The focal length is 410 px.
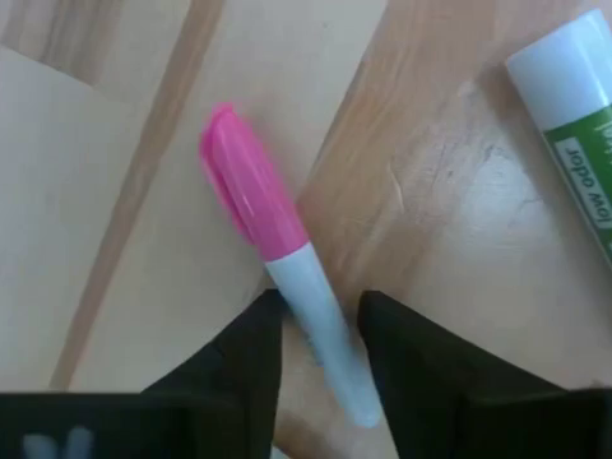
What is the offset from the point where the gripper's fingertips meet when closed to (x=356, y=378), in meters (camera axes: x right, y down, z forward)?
(0.007, 0.015, -0.014)

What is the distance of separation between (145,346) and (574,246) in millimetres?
103

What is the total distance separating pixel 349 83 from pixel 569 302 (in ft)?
0.231

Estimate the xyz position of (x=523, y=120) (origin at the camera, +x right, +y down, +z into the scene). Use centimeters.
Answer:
(4.6, -2.3, 9.1)

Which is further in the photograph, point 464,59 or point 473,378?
point 464,59

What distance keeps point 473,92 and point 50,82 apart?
9.4 centimetres

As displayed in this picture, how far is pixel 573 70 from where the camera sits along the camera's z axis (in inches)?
2.91

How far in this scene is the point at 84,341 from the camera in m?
0.101

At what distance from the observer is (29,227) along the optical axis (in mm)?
97

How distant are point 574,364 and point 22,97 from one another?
14.3 centimetres

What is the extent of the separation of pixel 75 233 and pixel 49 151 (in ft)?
0.067

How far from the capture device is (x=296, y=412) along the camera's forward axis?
0.338 feet

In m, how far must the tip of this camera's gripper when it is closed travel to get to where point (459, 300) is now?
0.033

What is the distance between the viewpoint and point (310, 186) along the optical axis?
9.4 cm

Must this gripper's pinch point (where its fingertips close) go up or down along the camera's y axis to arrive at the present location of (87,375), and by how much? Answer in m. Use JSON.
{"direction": "down", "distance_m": 0.019}

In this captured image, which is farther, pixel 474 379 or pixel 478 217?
pixel 478 217

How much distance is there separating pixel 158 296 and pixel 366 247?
5.1cm

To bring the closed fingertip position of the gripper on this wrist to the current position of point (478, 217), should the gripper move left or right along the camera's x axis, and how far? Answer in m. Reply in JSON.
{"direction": "right", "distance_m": 0.034}

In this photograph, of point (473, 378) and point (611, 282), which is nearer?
point (473, 378)

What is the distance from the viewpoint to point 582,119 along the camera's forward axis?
76 mm

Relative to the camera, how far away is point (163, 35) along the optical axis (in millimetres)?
89

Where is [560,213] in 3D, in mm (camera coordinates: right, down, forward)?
(56, -3, 94)

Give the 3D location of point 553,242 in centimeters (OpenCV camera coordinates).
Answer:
(5.5, 0.3, 9.5)

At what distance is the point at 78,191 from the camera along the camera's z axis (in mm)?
95

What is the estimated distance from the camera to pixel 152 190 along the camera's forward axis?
95mm
